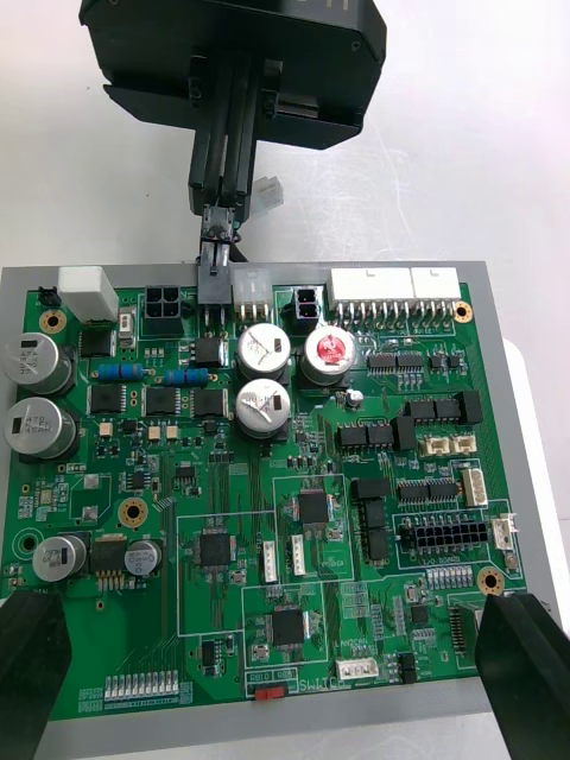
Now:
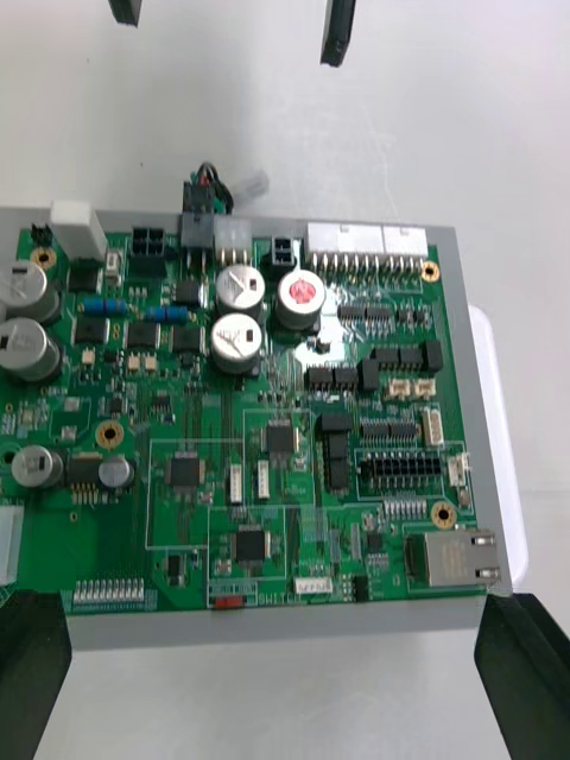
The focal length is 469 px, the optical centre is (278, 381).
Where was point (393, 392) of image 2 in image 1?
[431, 451]
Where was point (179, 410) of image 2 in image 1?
[205, 481]
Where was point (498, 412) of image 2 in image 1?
[536, 452]
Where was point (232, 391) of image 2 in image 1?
[259, 457]
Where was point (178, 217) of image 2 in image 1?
[193, 268]
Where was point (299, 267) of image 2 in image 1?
[324, 317]
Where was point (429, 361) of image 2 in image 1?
[467, 414]
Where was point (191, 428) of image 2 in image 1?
[219, 500]
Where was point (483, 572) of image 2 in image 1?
hidden
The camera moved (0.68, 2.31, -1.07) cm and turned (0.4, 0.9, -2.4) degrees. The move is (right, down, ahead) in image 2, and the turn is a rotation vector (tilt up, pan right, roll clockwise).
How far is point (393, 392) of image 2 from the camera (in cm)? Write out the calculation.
In image 1: (431, 451)
Lens distortion: small
Without the rotation = (431, 451) rotated by (-0.4, -0.9, 2.4) degrees = (420, 460)
Disparity in y = 460 - 392 = 68 px
Pixels from centre = 460 - 381 = 79 px
Depth = (focal length * move down - pixels from centre * move ahead) / disparity = (469 * 2.31 - 79 * (-1.07)) / 68 = (1083.39 - (-84.53)) / 68 = 1167.92 / 68 = 17.2 cm
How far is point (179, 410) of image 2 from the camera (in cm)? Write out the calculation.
In image 1: (205, 481)
Lens distortion: small
Without the rotation = (205, 481) rotated by (-0.4, -0.9, 2.4) degrees = (193, 481)
Disparity in y = 481 - 410 = 71 px
Pixels from centre = 481 - 381 = 100 px
Depth = (focal length * move down - pixels from centre * move ahead) / disparity = (469 * 2.31 - 100 * (-1.07)) / 71 = (1083.39 - (-107)) / 71 = 1190.39 / 71 = 16.8 cm
